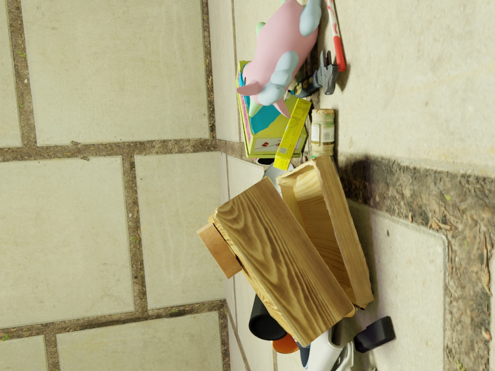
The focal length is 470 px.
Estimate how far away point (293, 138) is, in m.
0.88
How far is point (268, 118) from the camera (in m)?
0.98
